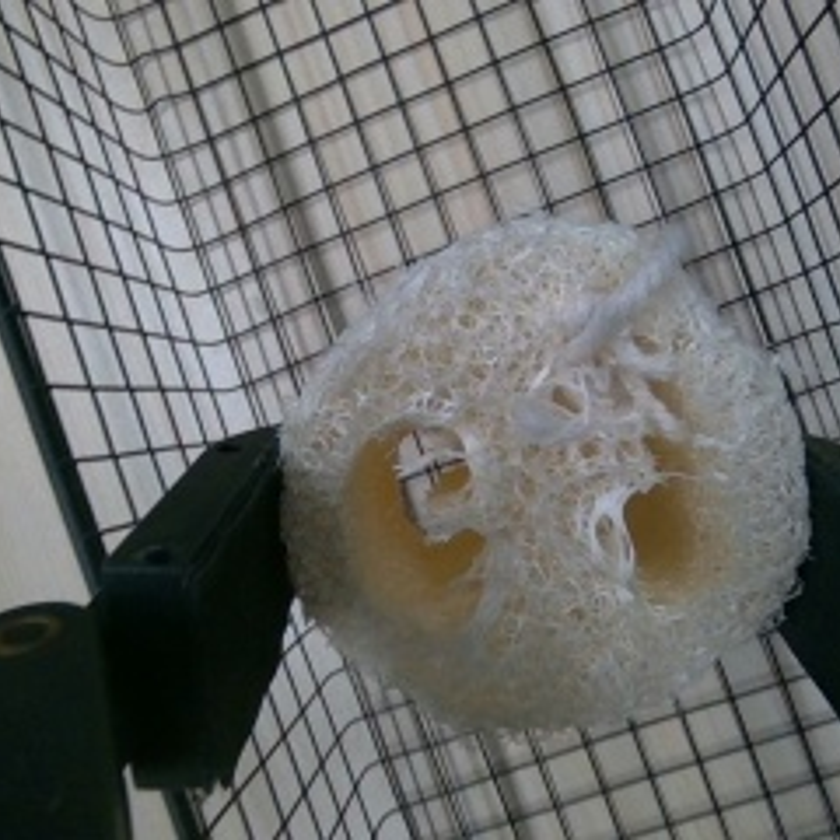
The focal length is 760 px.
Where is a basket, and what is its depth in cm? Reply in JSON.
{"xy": [215, 155], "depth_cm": 20.2}
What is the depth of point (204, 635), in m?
0.068
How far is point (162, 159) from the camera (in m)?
0.203
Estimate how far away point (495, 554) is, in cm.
8.1
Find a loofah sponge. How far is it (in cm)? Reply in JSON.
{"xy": [544, 519], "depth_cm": 8.0}
